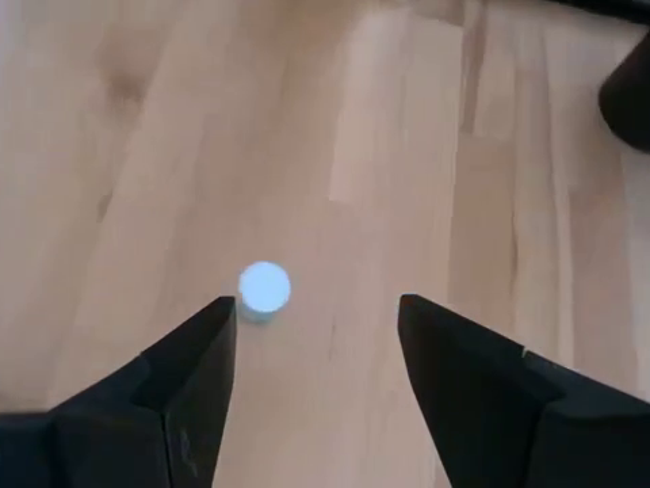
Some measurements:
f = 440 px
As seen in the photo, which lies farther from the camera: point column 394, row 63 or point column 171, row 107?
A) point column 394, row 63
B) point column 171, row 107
A) point column 394, row 63
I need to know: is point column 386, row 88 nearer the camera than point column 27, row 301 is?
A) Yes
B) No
B) No
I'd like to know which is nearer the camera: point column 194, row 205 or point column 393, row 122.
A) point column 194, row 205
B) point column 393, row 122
A) point column 194, row 205
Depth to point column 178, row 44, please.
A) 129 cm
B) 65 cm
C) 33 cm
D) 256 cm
C) 33 cm
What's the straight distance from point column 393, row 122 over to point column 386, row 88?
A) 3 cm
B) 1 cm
A) 3 cm
